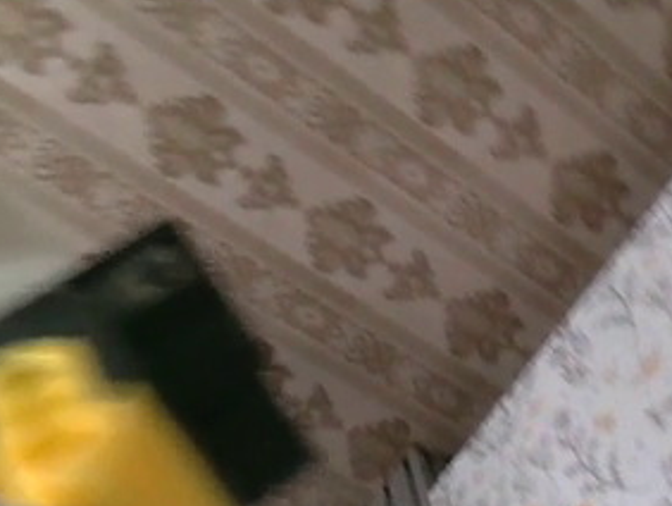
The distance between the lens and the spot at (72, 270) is 224 mm.
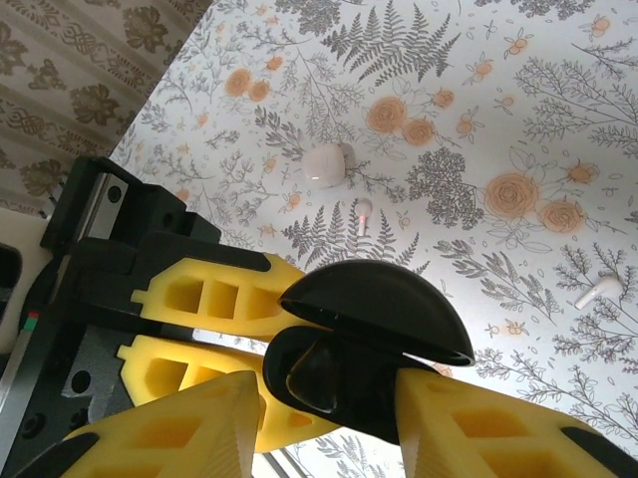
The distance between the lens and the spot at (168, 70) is 572 mm.
